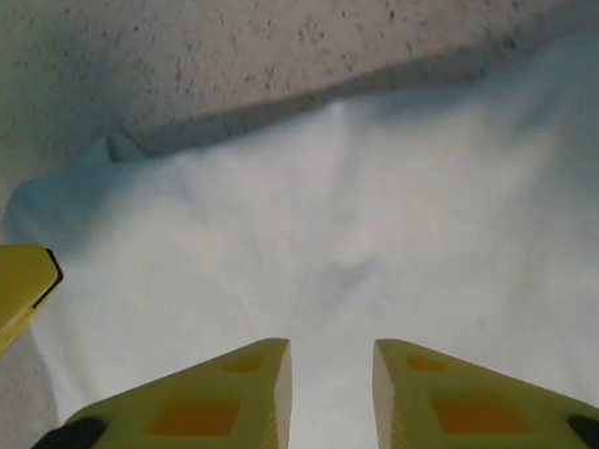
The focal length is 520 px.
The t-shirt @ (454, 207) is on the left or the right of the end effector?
right
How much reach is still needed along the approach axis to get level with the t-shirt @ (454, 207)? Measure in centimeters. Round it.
9 centimeters
